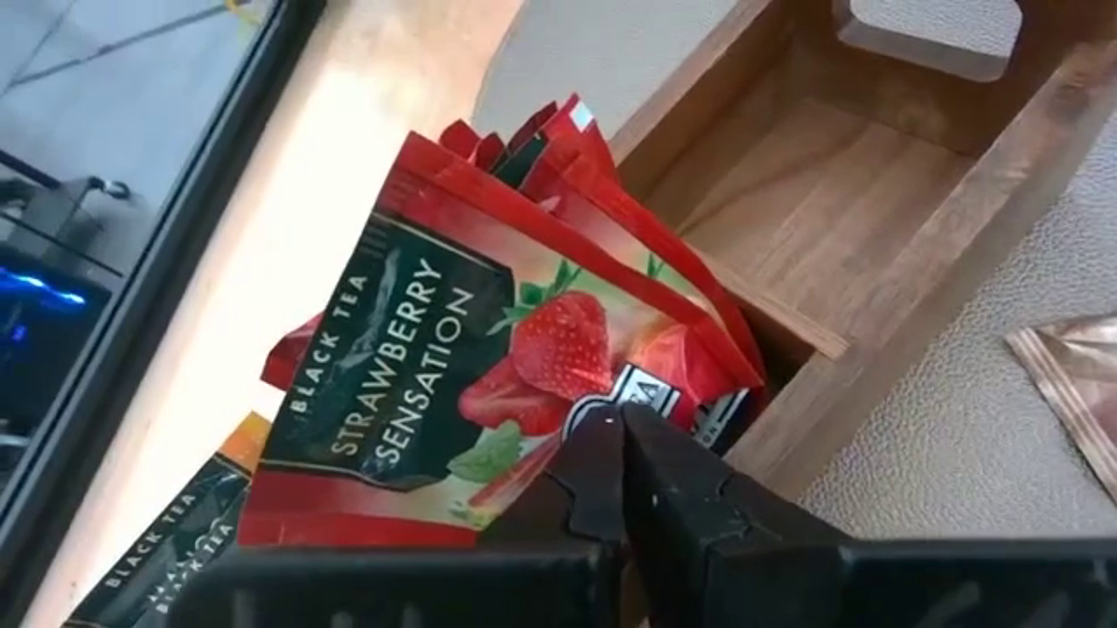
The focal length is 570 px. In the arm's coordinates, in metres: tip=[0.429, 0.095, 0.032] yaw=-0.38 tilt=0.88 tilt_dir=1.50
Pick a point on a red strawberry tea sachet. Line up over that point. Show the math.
Red strawberry tea sachet: at (494, 330)
Where the gripper would land: (615, 417)
Error right in the image: about -0.015 m
Error up in the image: about 0.011 m
Image right, in the arm's axes = (cos(yaw), sin(yaw)) = (cos(-0.38), sin(-0.38)) = (0.929, -0.371)
Image up, in the arm's axes = (-sin(yaw), cos(yaw)) = (0.371, 0.929)
Move = error right * image right + error up * image up = -0.015 * (0.929, -0.371) + 0.011 * (0.371, 0.929) = (-0.010, 0.016) m
New position = tip + move = (0.429, 0.095) + (-0.010, 0.016) = (0.419, 0.111) m
Length of the move = sqrt((-0.010)^2 + 0.016^2) = 0.019 m
Lined up before the move (within 0.02 m)? 0.019 < 0.02, so yes
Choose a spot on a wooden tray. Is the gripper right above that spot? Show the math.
Wooden tray: at (835, 150)
Where the gripper would land: (615, 417)
Error right in the image: about 0.057 m
Error up in the image: about 0.078 m
Image right, in the arm's axes = (cos(yaw), sin(yaw)) = (cos(-0.38), sin(-0.38)) = (0.929, -0.371)
Image up, in the arm's axes = (-sin(yaw), cos(yaw)) = (0.371, 0.929)
Move = error right * image right + error up * image up = 0.057 * (0.929, -0.371) + 0.078 * (0.371, 0.929) = (0.082, 0.051) m
New position = tip + move = (0.429, 0.095) + (0.082, 0.051) = (0.511, 0.146) m
Length of the move = sqrt(0.082^2 + 0.051^2) = 0.097 m
Lined up (within 0.02 m)? 0.097 >= 0.02, so no
